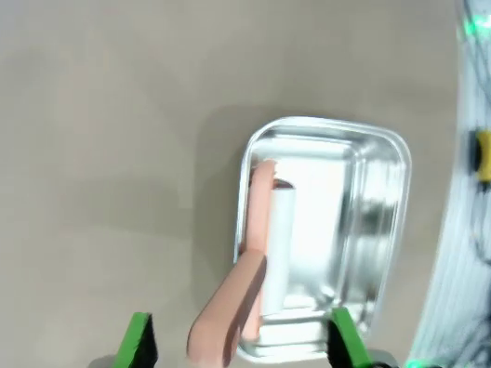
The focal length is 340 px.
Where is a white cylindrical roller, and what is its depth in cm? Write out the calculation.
Position in the image: (275, 285)
Endpoints: (273, 312), (285, 182)
Apparent span = √((285 - 273)² + (312 - 182)²) = 131 px
Actual span ≈ 10.0 cm
Depth = focal length × actual span / apparent span = 340 × 10.0 / 131 = 26.0 cm
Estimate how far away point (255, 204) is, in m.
0.22
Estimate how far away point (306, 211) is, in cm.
28.9
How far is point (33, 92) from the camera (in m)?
0.22
